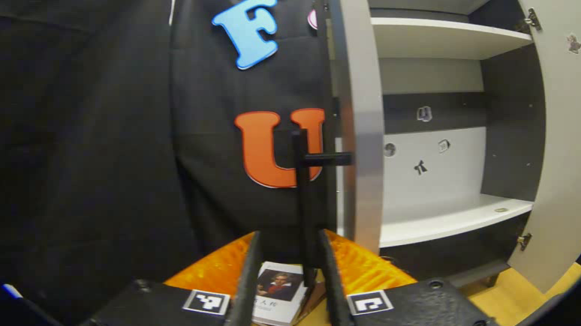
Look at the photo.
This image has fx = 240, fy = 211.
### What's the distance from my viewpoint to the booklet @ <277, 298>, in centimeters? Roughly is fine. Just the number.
55

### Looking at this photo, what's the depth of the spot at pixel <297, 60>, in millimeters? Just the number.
751

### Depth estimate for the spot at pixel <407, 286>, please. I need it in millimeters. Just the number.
73

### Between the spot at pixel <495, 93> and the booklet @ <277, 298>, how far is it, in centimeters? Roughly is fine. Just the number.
87

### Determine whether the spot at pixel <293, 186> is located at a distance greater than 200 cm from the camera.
no

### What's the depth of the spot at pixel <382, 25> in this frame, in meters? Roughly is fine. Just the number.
0.32

